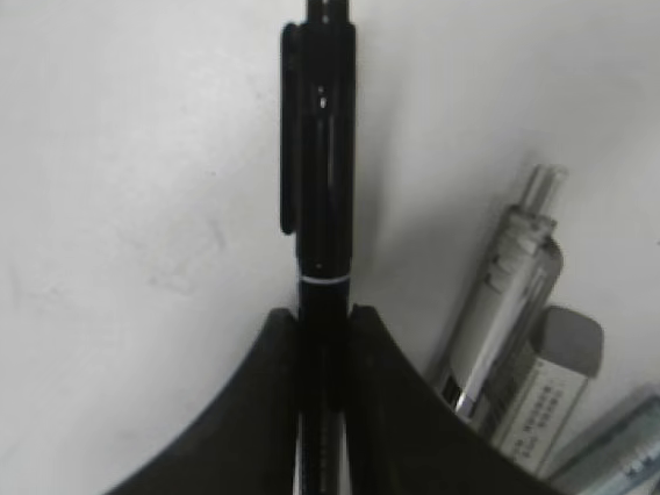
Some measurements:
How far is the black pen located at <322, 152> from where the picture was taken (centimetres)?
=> Roughly 9.9 centimetres.
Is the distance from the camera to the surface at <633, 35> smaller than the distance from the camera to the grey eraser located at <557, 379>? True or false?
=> True.
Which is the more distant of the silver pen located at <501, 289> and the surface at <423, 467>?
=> The silver pen located at <501, 289>.
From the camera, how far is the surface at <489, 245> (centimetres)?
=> Roughly 13.3 centimetres.
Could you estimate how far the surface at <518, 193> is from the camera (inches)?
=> Roughly 5.0 inches.
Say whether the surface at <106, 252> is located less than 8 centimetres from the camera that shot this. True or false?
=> False.
